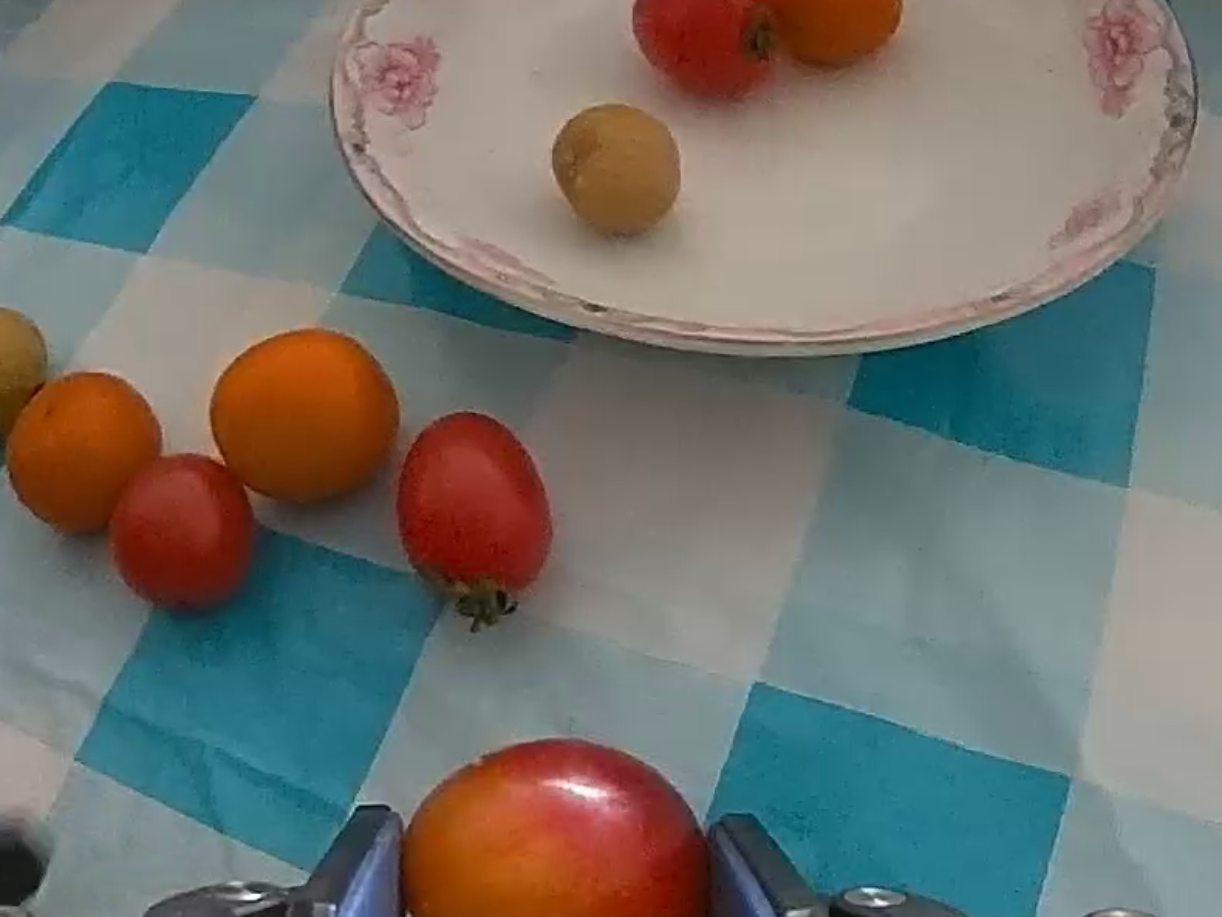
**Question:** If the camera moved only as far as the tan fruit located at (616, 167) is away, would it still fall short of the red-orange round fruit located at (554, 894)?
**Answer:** no

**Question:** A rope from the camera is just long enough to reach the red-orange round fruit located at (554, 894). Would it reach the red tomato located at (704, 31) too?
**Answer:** no

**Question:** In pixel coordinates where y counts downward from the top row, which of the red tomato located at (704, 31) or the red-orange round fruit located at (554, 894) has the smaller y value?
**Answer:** the red tomato

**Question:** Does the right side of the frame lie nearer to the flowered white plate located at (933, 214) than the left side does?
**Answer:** yes

